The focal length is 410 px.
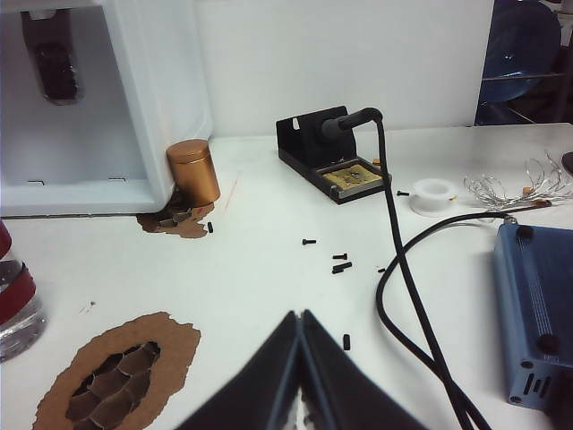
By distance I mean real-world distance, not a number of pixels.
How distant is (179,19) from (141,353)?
1.364 feet

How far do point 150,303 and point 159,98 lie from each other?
229 mm

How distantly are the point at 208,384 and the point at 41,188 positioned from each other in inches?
14.62

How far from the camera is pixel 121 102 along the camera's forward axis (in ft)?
1.431

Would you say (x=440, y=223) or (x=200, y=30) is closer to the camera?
(x=440, y=223)

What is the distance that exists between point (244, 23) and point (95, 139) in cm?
28.2

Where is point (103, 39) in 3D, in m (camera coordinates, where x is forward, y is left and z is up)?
(0.391, 0.180, 0.166)

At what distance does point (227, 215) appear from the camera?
0.462 meters

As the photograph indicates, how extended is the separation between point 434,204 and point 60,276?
385 mm

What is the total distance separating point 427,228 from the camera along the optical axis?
417 millimetres

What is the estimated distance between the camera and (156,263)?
0.391 metres

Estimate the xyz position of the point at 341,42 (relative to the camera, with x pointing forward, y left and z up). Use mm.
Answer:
(622, -76, 261)

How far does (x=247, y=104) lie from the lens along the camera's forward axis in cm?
66.3

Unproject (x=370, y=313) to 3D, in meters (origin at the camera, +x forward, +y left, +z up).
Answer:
(0.321, -0.062, -0.078)

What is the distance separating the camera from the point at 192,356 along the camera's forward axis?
0.955ft

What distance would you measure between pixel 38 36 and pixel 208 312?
0.971 ft

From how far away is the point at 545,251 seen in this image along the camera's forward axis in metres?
0.321

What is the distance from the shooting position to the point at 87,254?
0.409 metres

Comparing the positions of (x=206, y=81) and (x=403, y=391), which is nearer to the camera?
(x=403, y=391)

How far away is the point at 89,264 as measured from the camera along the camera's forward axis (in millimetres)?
395

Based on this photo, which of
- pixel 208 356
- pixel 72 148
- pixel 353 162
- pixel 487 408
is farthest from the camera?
pixel 353 162

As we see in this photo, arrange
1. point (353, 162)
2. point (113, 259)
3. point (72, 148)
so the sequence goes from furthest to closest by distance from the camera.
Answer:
1. point (353, 162)
2. point (72, 148)
3. point (113, 259)
